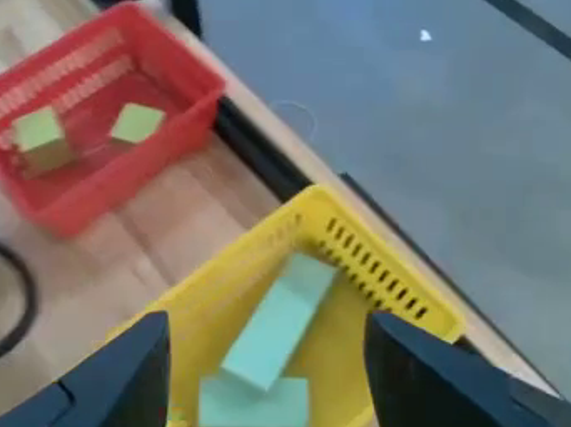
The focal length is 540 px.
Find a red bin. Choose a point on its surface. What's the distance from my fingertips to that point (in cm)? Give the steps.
Where the fingertips would meet: at (275, 334), depth ≈ 10.9 cm
Red bin: at (87, 115), depth ≈ 40.4 cm
Forward = object depth − fingertip depth = 40.4 − 10.9 = 29.5 cm
Right of the fingertips ≈ -11.2 cm
Down from the fingertips ≈ -11.3 cm
Straight-line distance = √(forward² + right² + down²) = √(29.5² + (-11.2)² + (-11.3)²) = 33.5 cm
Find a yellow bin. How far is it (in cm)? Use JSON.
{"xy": [304, 349], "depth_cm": 32.5}
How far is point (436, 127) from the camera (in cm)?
140.3
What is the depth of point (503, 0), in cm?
159.3
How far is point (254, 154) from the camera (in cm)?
37.9
